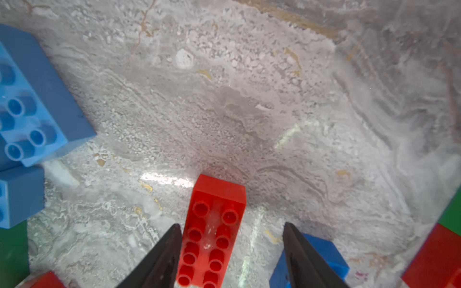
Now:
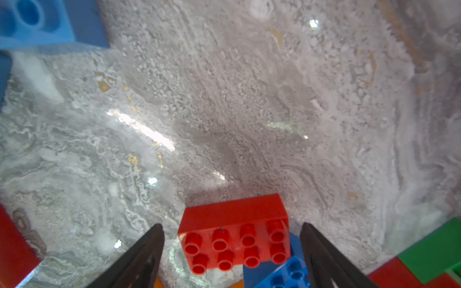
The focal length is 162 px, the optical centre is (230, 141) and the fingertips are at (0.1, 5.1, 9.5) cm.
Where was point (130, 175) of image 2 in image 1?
[140, 224]
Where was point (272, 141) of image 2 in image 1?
[239, 152]
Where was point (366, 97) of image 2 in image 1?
[303, 83]
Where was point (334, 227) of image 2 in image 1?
[342, 213]
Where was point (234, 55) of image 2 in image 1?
[180, 101]
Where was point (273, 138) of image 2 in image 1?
[239, 150]
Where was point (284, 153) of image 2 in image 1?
[255, 158]
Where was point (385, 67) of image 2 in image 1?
[305, 53]
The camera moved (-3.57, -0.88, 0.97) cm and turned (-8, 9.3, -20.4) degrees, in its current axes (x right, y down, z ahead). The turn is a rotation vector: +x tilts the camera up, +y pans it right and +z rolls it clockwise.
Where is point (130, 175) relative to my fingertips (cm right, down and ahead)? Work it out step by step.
Match in image 1: (140, 224)
Lens distortion: small
With the camera's turn undone = (140, 224) rotated by (8, -9.3, 20.4) degrees = (86, 163)
Shift in x = 86 - 130 = -44 px
Pixels from centre = 86 - 230 = -144 px
Depth = (focal length * move right - pixels from centre * move ahead) / shift = (162 * (-3.57) - (-144) * 0.97) / (-44) = (-578.34 - (-139.68)) / (-44) = -438.66 / (-44) = 10.0 cm
Right of the camera = (x - centre x) * depth / focal length = (130 - 230) * 10.0 / 162 = -6.2 cm
Down from the camera = (y - centre y) * depth / focal length = (175 - 141) * 10.0 / 162 = 2.1 cm
Offset = (right, down, depth) - fingertips = (-6.2, 2.1, 10.0) - (0.1, 5.1, 9.5) = (-6.3, -3.0, 0.5) cm
If I closed now, would that point be between the fingertips? no
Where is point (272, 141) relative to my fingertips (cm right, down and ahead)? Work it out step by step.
Match in image 1: (239, 152)
Lens distortion: small
With the camera's turn undone = (239, 152) rotated by (8, -9.3, 20.4) degrees = (213, 128)
Shift in x = 213 - 272 = -59 px
Pixels from centre = 213 - 230 = -17 px
Depth = (focal length * move right - pixels from centre * move ahead) / shift = (162 * (-3.57) - (-17) * 0.97) / (-59) = (-578.34 - (-16.49)) / (-59) = -561.85 / (-59) = 9.5 cm
Right of the camera = (x - centre x) * depth / focal length = (272 - 230) * 9.5 / 162 = 2.5 cm
Down from the camera = (y - centre y) * depth / focal length = (141 - 141) * 9.5 / 162 = 0.0 cm
Offset = (right, down, depth) - fingertips = (2.5, 0.0, 9.5) - (0.1, 5.1, 9.5) = (2.4, -5.1, 0.0) cm
If I closed now, would that point be between the fingertips? no
